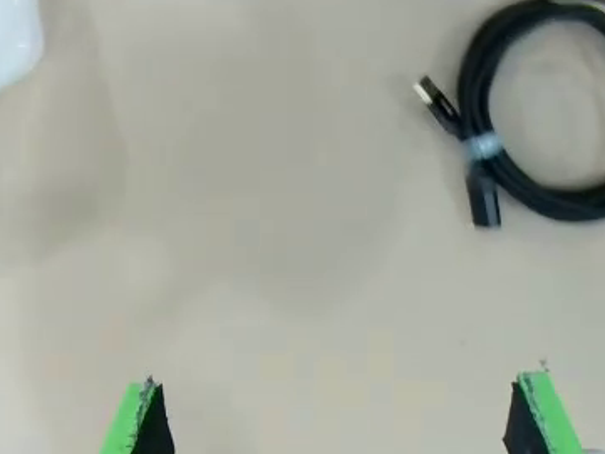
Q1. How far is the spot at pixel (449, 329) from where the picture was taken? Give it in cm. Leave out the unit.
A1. 35.0

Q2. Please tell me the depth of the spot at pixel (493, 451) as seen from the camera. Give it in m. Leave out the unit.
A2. 0.356

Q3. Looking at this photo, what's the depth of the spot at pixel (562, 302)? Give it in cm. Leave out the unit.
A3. 34.4

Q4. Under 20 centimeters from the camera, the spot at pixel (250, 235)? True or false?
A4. false

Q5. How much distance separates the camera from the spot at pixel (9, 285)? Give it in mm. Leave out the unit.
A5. 366

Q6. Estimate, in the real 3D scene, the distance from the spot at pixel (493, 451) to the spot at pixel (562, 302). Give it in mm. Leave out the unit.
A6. 105

